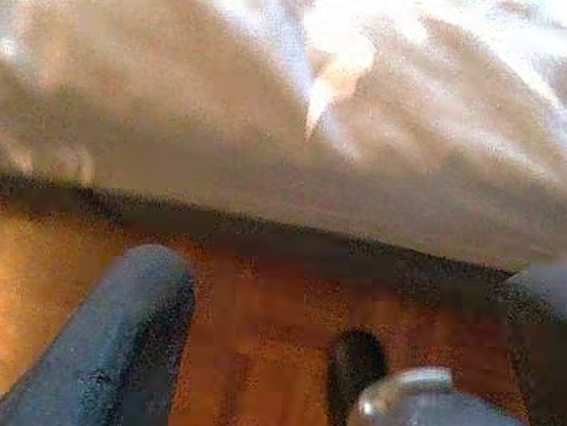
Which is closer: the spot at pixel (348, 135), the spot at pixel (136, 268)?
Answer:
spot at pixel (136, 268)
Tell me how far into the scene the spot at pixel (366, 174) sits, measured from the camera. Use centimetres.
Answer:
29.4
Please report the distance between the lens and the spot at pixel (372, 177). Use centimetres.
Answer:
29.7
